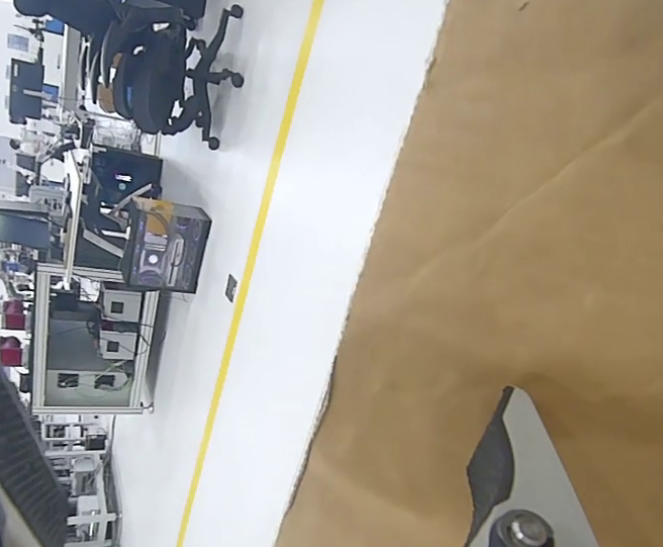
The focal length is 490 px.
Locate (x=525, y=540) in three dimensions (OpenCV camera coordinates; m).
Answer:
(0.032, 0.043, 0.077)

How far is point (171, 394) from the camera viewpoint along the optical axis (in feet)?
10.055

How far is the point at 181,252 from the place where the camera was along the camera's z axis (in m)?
2.758

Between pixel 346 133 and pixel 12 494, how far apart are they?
172.5 cm

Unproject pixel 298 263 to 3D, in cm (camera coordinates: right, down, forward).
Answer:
(-12.4, -3.8, 187.0)

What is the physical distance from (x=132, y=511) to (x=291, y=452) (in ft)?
9.428

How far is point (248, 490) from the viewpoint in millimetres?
2000

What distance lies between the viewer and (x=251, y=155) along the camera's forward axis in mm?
2349

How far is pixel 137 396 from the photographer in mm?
3407

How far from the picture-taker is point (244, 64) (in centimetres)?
256.1

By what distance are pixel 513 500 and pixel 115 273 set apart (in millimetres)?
3233

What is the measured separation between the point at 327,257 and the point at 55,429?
5.290 meters

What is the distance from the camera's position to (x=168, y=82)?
8.324ft

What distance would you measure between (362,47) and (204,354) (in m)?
1.660

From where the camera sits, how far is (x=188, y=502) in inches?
102.68

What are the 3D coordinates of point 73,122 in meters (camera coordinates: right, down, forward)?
(-2.708, -1.617, 5.056)

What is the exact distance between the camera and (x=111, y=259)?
9.718 feet
